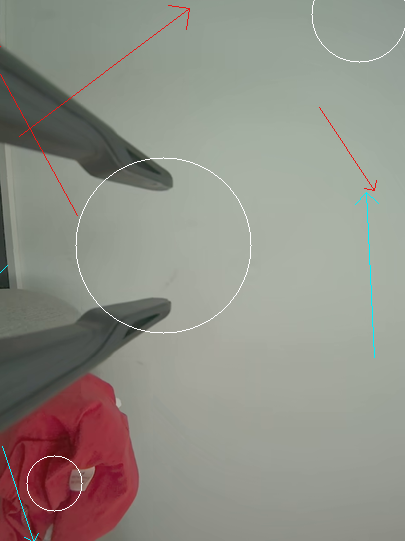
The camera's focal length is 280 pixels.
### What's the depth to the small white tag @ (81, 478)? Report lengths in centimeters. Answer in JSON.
{"answer_cm": 26.1}

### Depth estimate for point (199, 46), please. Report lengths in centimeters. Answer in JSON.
{"answer_cm": 49.7}

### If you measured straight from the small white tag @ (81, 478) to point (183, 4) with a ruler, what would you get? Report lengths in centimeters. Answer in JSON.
{"answer_cm": 76.8}

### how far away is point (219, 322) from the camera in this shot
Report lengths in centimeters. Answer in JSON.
{"answer_cm": 53.1}

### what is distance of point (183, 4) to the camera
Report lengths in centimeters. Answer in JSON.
{"answer_cm": 49.5}

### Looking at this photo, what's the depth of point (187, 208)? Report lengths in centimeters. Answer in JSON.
{"answer_cm": 52.6}

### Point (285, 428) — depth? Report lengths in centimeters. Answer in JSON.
{"answer_cm": 51.8}

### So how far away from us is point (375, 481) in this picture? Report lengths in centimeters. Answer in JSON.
{"answer_cm": 49.1}

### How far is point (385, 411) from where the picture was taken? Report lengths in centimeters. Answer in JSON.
{"answer_cm": 48.3}

